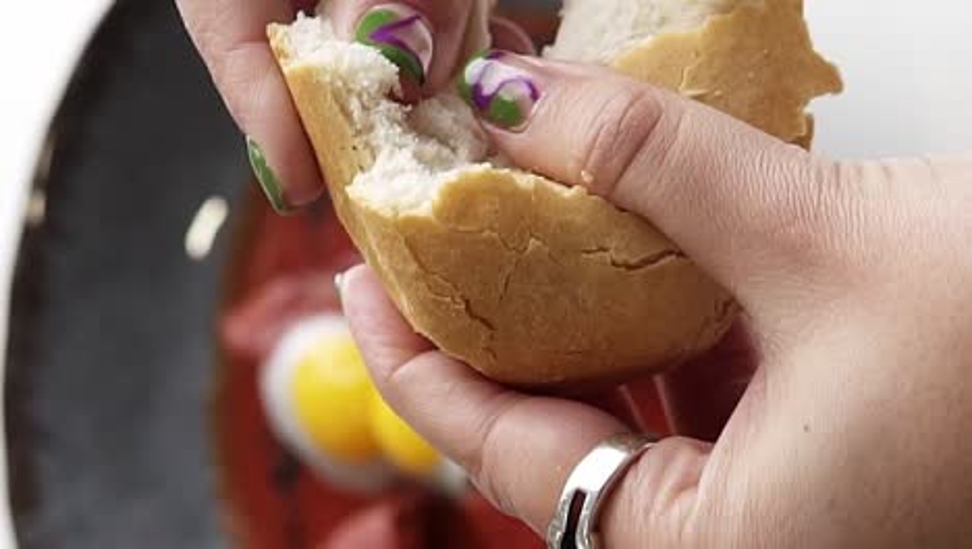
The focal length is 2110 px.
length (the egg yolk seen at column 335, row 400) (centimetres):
2.7
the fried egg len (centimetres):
5.0
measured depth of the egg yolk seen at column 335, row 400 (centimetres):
45.3
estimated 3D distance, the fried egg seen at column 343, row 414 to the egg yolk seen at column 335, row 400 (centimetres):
0.4
